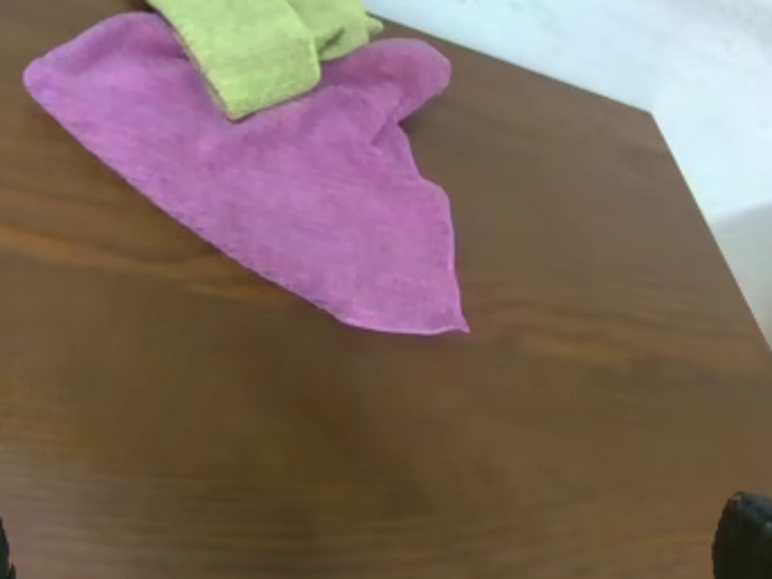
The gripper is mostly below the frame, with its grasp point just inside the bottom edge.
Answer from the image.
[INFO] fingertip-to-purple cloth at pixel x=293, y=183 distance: 395 mm.
